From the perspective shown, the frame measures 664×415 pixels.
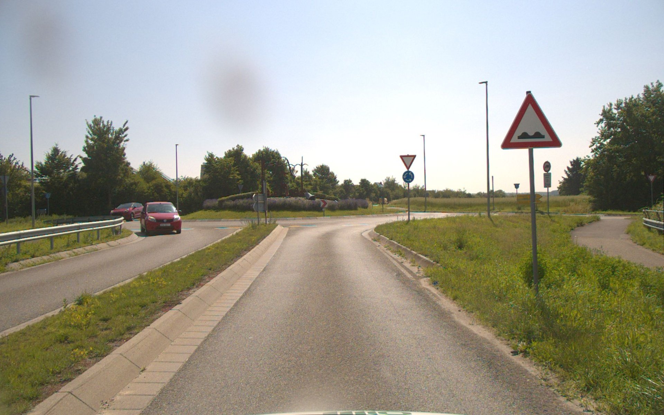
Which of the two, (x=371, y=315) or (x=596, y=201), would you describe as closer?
(x=371, y=315)

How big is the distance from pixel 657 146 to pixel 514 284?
59.7 m

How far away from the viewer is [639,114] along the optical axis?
59.0 meters

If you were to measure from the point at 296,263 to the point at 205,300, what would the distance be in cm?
489

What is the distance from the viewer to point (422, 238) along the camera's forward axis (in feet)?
55.6

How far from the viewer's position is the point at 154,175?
74.1 m

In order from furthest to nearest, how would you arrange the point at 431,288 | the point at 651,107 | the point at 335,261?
the point at 651,107, the point at 335,261, the point at 431,288

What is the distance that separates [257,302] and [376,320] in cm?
185

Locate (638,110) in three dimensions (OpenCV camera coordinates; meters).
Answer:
(31.94, -9.51, 59.22)

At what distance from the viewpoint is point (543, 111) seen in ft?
25.4

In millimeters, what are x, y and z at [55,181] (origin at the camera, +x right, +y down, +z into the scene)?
(-30241, -2313, 59925)

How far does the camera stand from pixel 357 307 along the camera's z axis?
676cm

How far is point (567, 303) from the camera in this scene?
5.21m

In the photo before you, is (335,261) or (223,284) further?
(335,261)

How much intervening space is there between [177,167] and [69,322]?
60587 mm

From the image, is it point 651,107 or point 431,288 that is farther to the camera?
point 651,107

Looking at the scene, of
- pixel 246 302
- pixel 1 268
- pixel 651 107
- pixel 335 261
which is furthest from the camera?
pixel 651 107

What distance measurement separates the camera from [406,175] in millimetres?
28367

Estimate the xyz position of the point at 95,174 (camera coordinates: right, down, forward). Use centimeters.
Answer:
(-2636, -304, 6094)

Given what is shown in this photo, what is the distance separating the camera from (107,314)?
17.9 ft

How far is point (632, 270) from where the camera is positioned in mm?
9346

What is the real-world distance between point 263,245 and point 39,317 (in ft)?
36.7

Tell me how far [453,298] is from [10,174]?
64.9 metres
